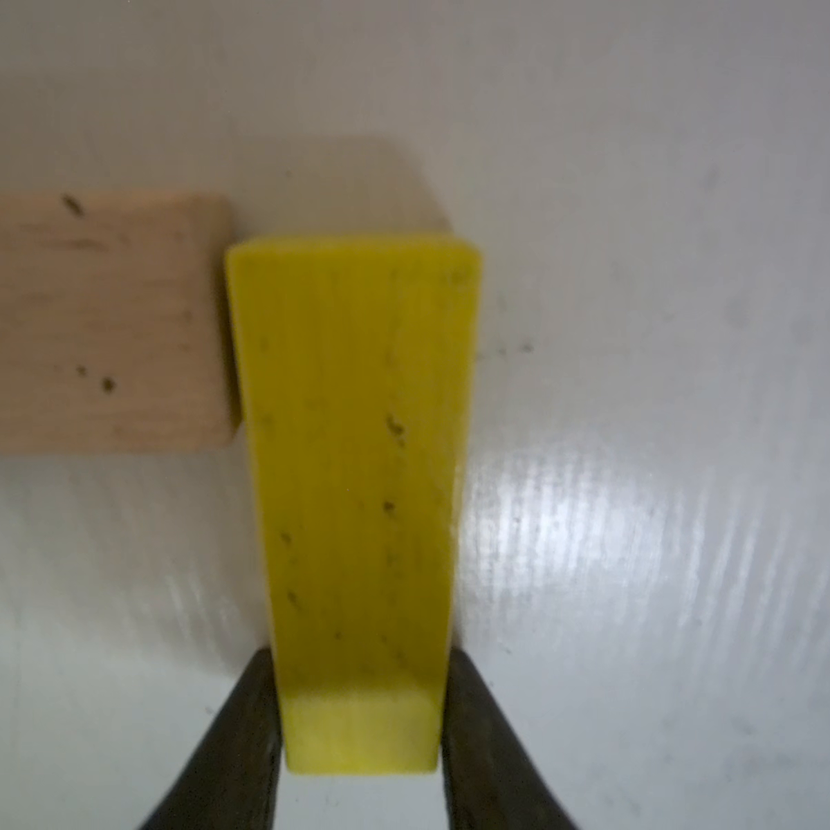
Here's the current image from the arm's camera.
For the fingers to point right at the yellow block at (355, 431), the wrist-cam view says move up.
